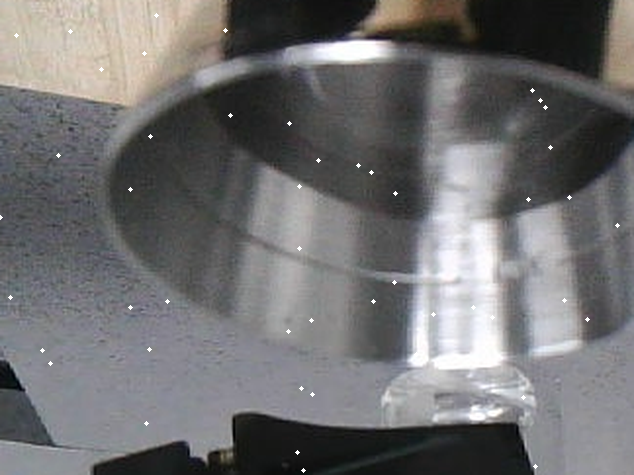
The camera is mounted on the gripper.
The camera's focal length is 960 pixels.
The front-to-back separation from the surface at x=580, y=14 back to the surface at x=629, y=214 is 2.3 cm.
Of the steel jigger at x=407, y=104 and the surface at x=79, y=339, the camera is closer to the steel jigger at x=407, y=104.
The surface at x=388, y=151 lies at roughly 9.7 cm from the camera.
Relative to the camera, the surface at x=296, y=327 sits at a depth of 9.0 cm.
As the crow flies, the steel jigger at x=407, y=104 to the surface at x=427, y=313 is 2.2 cm.
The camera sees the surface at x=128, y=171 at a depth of 7.6 cm.
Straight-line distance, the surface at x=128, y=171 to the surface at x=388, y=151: 3.0 cm.
